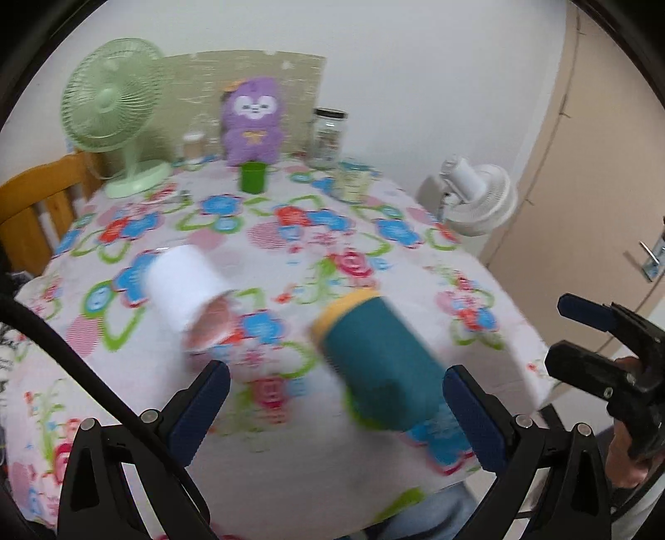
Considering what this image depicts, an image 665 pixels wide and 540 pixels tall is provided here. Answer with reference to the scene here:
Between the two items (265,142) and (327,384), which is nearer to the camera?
(327,384)

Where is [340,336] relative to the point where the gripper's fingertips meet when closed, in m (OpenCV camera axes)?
(0.004, -0.001, 0.051)

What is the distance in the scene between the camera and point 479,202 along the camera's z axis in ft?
2.23

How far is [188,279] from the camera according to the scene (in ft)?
0.55

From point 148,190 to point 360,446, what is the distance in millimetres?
540

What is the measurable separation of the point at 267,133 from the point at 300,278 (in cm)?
38.5

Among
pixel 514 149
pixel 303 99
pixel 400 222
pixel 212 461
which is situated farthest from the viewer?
pixel 514 149

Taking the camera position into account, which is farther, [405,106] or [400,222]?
[405,106]

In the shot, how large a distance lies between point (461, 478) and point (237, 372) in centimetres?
20.9

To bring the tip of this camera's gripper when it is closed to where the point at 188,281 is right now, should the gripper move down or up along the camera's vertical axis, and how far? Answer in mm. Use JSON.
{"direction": "up", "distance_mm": 41}

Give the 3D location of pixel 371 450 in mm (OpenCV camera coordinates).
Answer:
(27, 121, 164)

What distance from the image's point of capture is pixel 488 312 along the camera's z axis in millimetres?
298

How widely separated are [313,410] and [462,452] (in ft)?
0.44

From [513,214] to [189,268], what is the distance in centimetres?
135.6

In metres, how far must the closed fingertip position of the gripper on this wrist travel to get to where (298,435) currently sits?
0.08

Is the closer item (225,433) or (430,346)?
(225,433)

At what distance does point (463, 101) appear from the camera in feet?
2.01

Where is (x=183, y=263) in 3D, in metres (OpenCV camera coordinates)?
(-0.119, -0.021, 0.175)

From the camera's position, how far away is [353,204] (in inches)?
16.83

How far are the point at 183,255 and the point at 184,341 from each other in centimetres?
6.9

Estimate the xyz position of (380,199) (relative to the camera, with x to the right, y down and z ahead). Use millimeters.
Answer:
(89, -176, 471)

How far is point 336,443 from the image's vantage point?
0.17m

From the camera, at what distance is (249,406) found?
0.567ft

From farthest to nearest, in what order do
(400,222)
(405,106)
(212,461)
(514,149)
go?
1. (514,149)
2. (405,106)
3. (400,222)
4. (212,461)

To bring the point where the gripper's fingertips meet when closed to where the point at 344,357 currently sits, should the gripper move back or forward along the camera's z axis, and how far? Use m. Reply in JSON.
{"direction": "forward", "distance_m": 0.049}

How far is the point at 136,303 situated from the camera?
21.0 centimetres

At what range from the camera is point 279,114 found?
1.523ft
